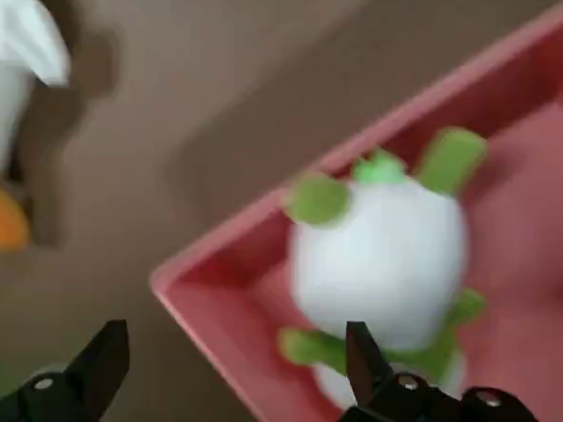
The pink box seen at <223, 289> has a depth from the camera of 30.7 cm.
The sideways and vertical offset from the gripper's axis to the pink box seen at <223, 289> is 2.2 cm left and 4.1 cm down.
